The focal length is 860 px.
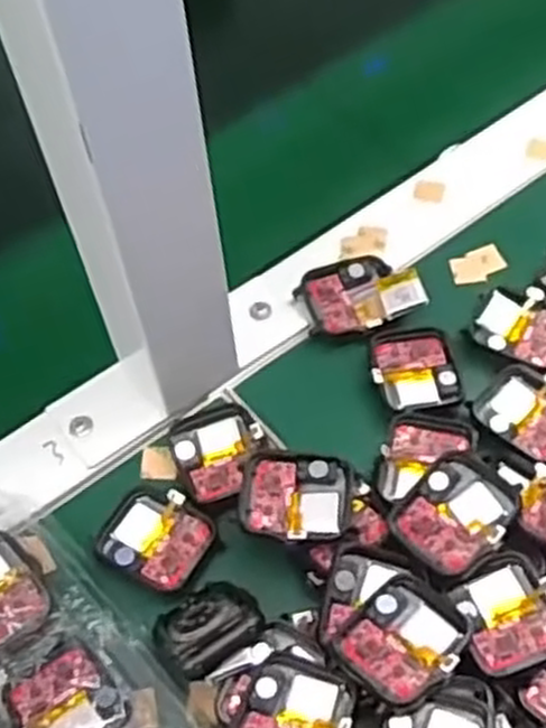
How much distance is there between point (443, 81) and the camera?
1657 mm

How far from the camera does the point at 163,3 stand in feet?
0.814

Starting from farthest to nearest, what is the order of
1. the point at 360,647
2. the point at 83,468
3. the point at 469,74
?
the point at 469,74, the point at 83,468, the point at 360,647

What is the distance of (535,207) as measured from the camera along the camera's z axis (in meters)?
0.441

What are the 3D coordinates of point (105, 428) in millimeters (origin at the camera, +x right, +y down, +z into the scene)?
(-72, 29, 378)

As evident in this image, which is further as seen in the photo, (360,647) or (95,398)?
(95,398)

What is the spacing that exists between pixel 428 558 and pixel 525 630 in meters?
0.042

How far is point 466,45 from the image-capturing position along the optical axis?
165.1 cm

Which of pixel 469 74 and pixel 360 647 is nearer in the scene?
pixel 360 647

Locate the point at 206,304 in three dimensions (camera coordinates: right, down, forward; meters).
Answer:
(-0.025, -0.022, 0.341)

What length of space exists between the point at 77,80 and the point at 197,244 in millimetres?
83

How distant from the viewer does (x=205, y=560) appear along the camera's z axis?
33.8 centimetres

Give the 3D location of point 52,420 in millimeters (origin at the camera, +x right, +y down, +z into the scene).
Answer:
(-96, 25, 378)

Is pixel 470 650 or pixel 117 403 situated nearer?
pixel 470 650

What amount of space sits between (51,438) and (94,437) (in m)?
0.019

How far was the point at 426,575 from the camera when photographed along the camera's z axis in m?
0.309

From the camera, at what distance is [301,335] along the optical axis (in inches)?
15.79

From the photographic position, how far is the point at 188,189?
296 millimetres

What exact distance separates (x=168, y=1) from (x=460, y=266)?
0.215 metres

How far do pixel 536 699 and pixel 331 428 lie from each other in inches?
5.65

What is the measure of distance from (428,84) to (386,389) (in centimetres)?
141.5

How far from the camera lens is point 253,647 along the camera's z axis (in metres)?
0.298

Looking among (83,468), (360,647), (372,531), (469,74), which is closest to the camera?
(360,647)
